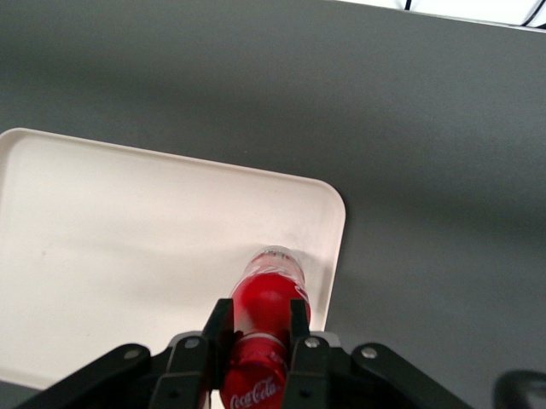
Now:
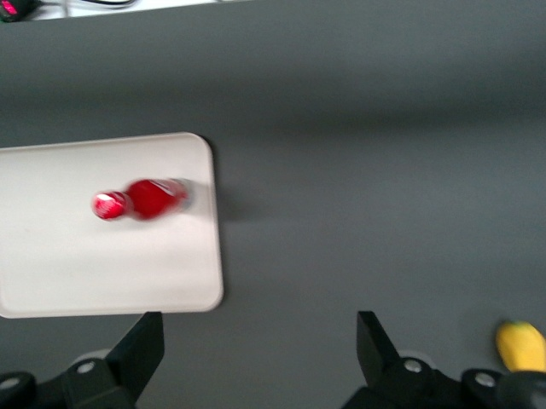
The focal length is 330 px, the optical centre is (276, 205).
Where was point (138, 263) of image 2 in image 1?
hidden
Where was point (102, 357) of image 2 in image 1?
on the gripper
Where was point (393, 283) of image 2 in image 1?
out of view
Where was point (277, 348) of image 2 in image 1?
out of view
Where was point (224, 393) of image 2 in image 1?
out of view
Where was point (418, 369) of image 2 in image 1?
on the gripper
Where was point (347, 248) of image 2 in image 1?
out of view
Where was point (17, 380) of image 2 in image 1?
on the gripper
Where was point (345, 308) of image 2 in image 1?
out of view
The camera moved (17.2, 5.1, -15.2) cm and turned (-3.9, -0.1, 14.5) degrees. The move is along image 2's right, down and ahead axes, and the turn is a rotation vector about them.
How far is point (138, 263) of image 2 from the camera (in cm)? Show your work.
In image 1: hidden, so can't triangulate
Depth by eye ≈ 49.8 cm
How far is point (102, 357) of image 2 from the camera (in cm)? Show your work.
In image 1: it moves with the camera, so can't triangulate
Depth by eye ≈ 10.5 cm
